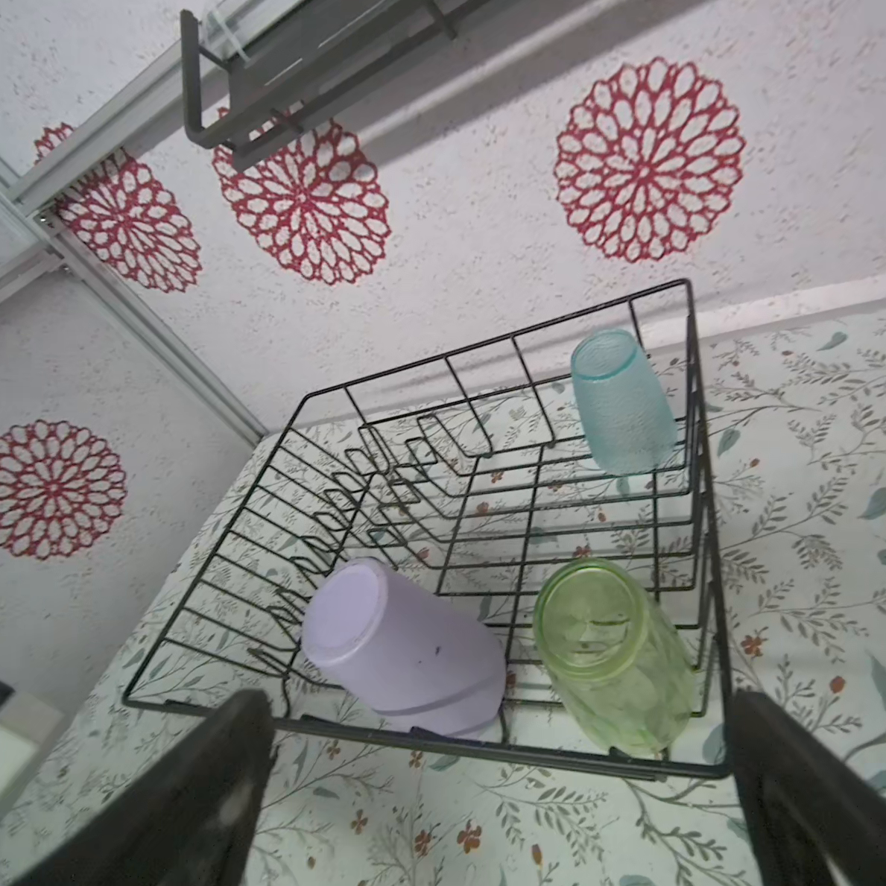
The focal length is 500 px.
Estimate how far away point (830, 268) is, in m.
0.488
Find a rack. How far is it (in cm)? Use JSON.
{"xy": [429, 467], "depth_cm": 60.0}
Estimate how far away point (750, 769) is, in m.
0.087
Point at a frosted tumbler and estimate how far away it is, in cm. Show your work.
Position in the image: (628, 423)
Edges: (594, 333), (645, 471)
Span in the image = sqrt((645 - 594)**2 + (471 - 333)**2) = 147 px
Actual span ~ 11.5 cm
Distance = focal length * actual span / span in the image = 500 * 11.5 / 147 = 39.1 cm
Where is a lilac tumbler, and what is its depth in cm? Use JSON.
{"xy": [410, 653], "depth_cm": 28.8}
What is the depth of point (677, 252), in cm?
51.4
